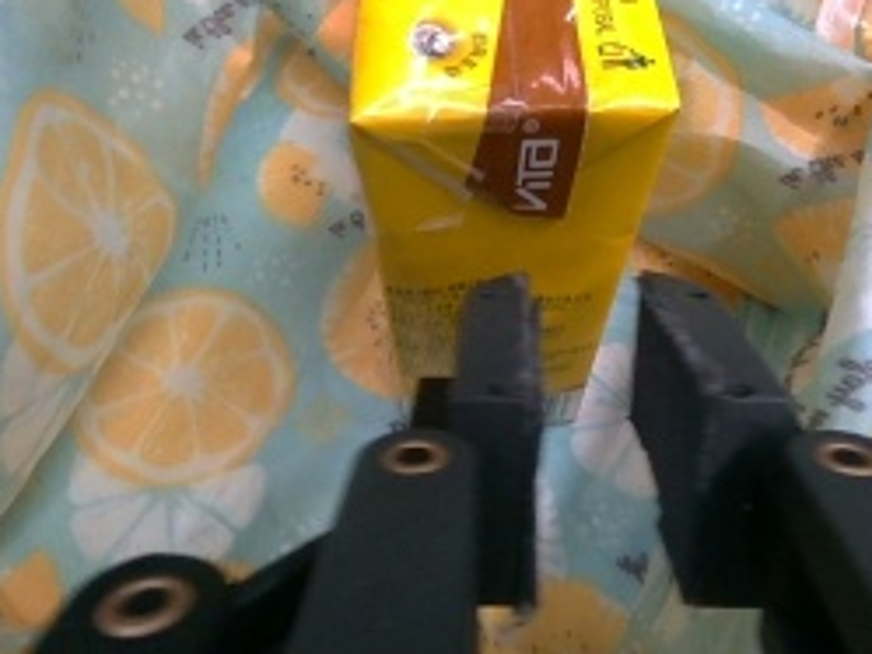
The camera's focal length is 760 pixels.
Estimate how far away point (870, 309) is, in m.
0.116
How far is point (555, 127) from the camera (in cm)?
9.1
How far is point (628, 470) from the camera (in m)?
0.177
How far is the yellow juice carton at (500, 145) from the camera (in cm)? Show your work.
Actual size ≈ 3.8 cm
Endpoints: (355, 145), (663, 145)
Apparent size = 663 - 355 = 308 px
Depth = focal length × actual size / apparent size = 760 × 3.8 / 308 = 9.4 cm
